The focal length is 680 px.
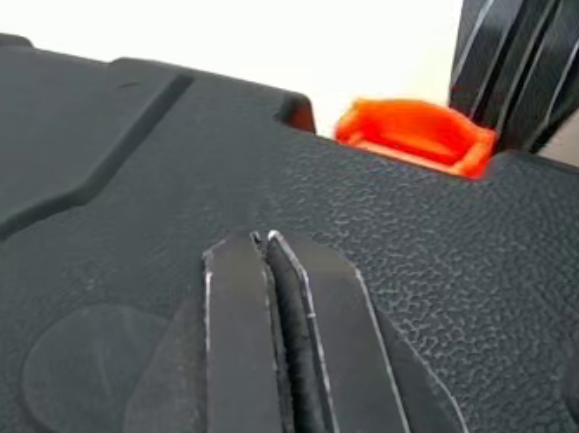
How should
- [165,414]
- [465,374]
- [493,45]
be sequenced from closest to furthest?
[165,414] → [465,374] → [493,45]

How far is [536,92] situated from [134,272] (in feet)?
0.303

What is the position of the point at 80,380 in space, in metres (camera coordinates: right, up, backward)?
(-0.031, -0.024, -0.098)

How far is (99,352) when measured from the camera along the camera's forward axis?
10.2 centimetres

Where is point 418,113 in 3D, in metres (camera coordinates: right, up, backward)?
(0.024, 0.019, -0.134)

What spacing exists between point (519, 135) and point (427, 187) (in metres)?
0.039

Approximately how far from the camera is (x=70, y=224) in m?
0.122

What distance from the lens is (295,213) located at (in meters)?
0.122

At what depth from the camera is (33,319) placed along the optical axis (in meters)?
0.107

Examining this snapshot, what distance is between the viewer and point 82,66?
0.160 metres

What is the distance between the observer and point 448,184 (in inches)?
4.91

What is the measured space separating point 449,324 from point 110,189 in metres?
0.066

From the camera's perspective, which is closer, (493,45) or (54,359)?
(54,359)

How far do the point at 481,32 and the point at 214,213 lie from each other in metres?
0.072

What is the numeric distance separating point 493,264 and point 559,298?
0.037 feet

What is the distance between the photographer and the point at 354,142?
0.446 ft

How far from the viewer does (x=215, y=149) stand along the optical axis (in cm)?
13.5

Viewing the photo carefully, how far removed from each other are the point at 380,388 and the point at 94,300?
0.062 metres

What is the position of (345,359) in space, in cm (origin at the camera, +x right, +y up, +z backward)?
(0.5, -1.4, -6.5)

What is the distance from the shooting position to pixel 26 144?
0.458 feet

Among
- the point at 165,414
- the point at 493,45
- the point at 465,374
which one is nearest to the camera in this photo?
the point at 165,414

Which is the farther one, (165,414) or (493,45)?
(493,45)
